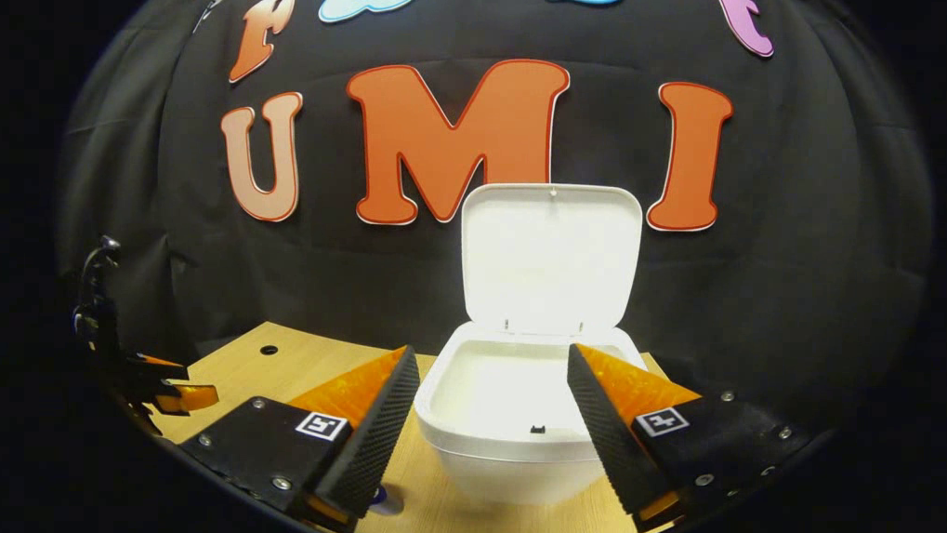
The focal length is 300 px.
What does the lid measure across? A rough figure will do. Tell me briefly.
Around 18 cm across.
